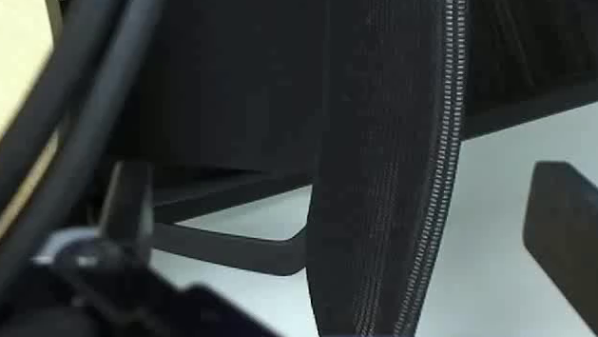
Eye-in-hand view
Give me the difference in range between the spot at (369, 90) and the spot at (547, 229), the first being farther. (in centimetres)

34.5

Check whether the distance from the camera to the black chair at (266, 4) exceeds 170 cm. True or false?

False

How do the spot at (356, 240) and the spot at (131, 171) compare, which is closer to the camera?

spot at (131, 171)

Looking at this photo, what's the depth of the spot at (180, 127)? (in centimetres)

95.3

